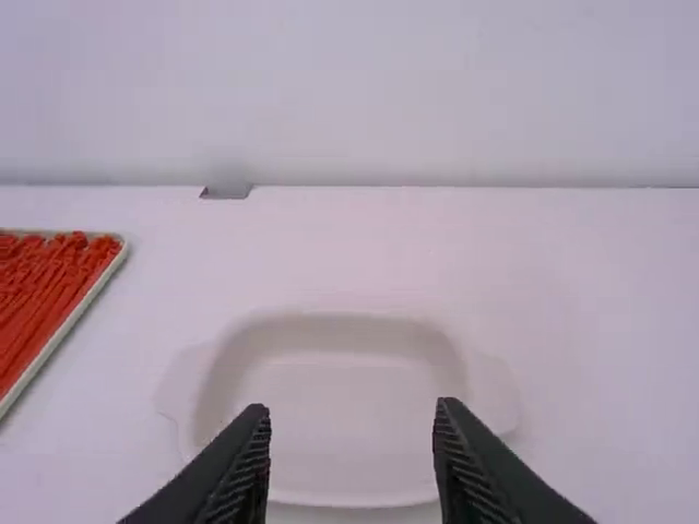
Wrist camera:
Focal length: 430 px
For alignment with the dish @ (339, 404), the direction of travel is left.
